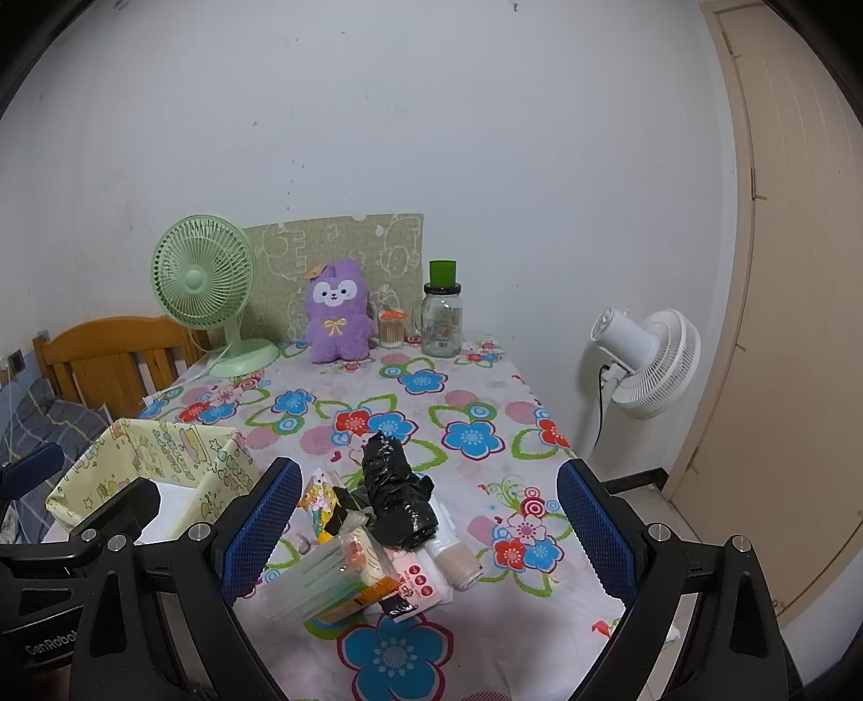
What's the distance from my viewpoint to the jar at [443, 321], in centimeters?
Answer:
62.7 centimeters
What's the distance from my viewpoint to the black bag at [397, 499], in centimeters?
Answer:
24.0 centimeters
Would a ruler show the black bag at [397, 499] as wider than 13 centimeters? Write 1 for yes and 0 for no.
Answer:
0
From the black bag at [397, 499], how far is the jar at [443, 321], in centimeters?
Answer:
43.4 centimeters
